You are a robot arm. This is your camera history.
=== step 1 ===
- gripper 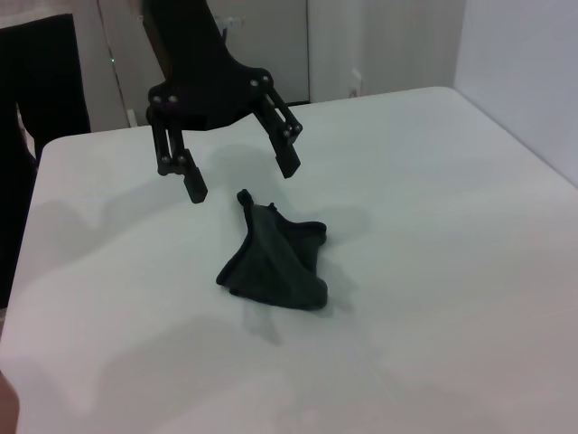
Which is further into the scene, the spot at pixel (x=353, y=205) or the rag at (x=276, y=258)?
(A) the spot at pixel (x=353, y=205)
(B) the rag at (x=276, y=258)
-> A
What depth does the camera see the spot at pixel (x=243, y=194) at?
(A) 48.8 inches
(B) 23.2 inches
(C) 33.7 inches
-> B
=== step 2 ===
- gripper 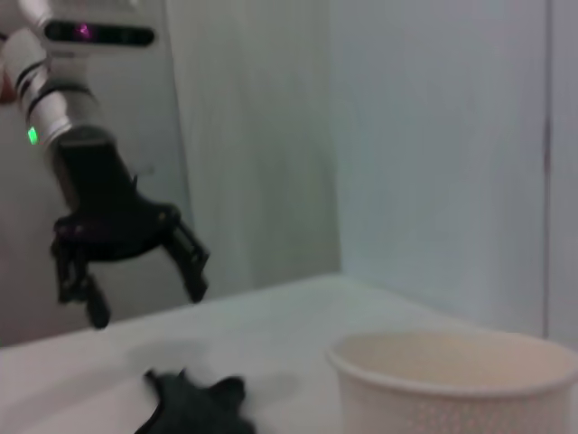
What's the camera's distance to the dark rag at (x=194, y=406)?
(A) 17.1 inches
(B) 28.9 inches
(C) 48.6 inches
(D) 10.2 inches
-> A
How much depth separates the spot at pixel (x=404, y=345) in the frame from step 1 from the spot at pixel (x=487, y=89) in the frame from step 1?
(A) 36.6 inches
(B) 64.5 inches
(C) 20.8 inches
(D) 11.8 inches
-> D
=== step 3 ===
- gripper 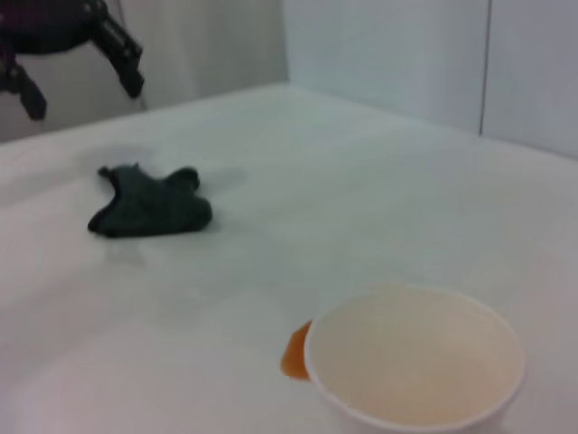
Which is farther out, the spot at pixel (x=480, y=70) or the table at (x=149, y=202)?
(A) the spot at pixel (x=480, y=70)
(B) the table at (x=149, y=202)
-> A
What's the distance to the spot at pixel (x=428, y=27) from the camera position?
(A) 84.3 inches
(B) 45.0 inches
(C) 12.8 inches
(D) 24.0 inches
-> D
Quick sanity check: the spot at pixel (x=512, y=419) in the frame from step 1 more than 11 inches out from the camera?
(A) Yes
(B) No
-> A
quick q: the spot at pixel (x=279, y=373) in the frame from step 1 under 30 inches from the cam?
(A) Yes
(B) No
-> A
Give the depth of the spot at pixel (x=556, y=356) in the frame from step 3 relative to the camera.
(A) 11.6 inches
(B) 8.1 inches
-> A
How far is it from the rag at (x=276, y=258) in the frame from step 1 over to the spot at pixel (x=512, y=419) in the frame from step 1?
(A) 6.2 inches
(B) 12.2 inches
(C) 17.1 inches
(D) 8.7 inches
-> D
